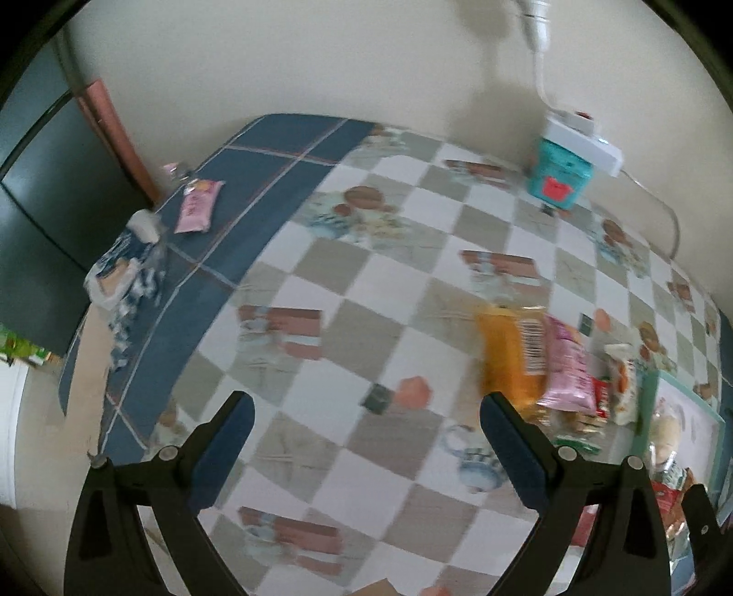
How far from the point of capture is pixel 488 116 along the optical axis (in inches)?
12.45

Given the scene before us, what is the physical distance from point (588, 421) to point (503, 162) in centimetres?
37.9

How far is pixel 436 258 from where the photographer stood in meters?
0.29

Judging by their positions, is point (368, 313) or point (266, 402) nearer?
point (266, 402)

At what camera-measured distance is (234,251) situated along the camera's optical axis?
31.0 centimetres

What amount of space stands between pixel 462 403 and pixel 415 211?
22.3 centimetres

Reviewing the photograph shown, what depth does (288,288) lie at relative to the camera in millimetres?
283

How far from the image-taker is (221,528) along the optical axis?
18.2 cm

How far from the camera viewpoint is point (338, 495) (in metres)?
0.20

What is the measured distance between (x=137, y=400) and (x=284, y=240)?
0.864 ft

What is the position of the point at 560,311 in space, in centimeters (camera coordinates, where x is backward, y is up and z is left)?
(-25.4, 0.4, -21.3)

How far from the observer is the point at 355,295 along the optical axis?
27.6cm

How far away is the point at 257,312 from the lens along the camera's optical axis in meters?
0.27

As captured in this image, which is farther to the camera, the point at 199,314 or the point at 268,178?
the point at 268,178

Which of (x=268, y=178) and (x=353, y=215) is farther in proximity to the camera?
(x=268, y=178)

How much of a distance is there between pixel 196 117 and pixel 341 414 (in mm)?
869

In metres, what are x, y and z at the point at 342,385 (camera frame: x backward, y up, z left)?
(-0.240, -0.061, 0.020)

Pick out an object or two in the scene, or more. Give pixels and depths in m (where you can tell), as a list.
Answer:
- teal box [559,174]: 0.269 m
- crumpled bag [115,275]
- orange packet [509,353]: 0.201 m
